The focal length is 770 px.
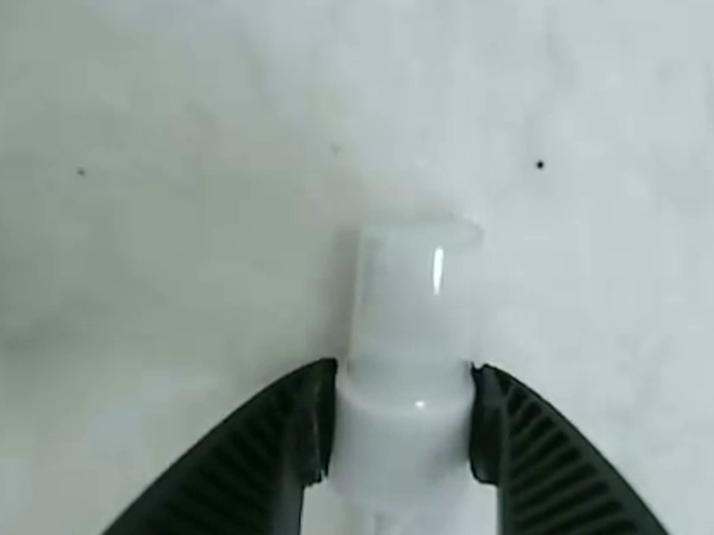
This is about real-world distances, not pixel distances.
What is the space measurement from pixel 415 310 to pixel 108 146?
0.060m

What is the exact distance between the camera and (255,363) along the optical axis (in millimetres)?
150

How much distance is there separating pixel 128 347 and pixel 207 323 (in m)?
0.016

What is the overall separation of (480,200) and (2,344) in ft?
0.307

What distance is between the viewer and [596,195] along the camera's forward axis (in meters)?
0.135

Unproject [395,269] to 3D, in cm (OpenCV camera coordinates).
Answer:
(0.7, 0.0, 13.1)

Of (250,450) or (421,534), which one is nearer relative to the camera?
(250,450)

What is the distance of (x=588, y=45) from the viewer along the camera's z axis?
0.127 meters

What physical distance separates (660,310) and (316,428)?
6.8cm

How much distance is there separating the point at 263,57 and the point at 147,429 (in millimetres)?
76

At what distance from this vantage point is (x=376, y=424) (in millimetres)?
132

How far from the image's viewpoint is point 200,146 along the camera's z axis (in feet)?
0.450

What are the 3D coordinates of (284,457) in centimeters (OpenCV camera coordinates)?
(-1.1, 2.8, 11.2)

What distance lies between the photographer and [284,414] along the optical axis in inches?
4.84

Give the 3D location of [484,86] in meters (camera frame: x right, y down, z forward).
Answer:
(0.022, -0.031, 0.130)

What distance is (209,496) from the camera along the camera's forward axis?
0.103 m

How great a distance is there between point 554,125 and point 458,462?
62 mm

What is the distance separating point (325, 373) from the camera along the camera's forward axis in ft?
0.446

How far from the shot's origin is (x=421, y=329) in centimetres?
13.2
